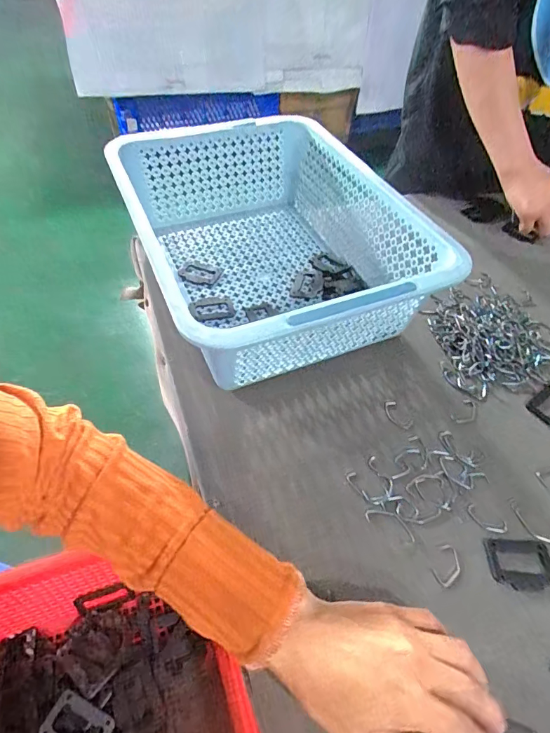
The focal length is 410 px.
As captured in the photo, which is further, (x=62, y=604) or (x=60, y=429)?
(x=62, y=604)

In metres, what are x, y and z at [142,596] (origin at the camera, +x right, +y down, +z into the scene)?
(-0.133, 0.231, 0.411)

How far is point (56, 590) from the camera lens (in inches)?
14.18

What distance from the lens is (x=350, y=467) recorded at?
384 mm

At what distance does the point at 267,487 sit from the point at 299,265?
1.078 feet

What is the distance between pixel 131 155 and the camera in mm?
557

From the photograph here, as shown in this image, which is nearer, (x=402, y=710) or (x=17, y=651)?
(x=402, y=710)

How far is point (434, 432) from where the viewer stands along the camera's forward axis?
0.42 metres

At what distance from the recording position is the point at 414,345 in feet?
1.61

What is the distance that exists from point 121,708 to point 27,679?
84 mm

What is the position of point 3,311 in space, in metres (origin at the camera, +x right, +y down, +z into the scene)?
(-0.369, -0.075, 0.557)

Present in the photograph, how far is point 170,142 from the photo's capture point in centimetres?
57.1

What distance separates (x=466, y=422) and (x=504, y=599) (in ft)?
0.54

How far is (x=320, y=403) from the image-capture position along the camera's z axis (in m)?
0.43

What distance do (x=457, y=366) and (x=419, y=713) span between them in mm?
336

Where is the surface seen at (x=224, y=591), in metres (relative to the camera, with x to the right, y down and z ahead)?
(-0.031, 0.140, 0.254)

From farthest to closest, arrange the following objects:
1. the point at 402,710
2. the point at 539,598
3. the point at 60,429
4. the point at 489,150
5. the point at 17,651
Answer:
the point at 489,150
the point at 17,651
the point at 539,598
the point at 60,429
the point at 402,710

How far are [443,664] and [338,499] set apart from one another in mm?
138

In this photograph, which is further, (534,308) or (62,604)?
(534,308)

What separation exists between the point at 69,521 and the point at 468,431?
1.209ft

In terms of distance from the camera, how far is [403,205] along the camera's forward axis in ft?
1.53

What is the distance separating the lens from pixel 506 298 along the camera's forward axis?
1.846 feet

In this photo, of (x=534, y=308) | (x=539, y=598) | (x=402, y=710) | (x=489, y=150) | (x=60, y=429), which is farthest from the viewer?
(x=489, y=150)
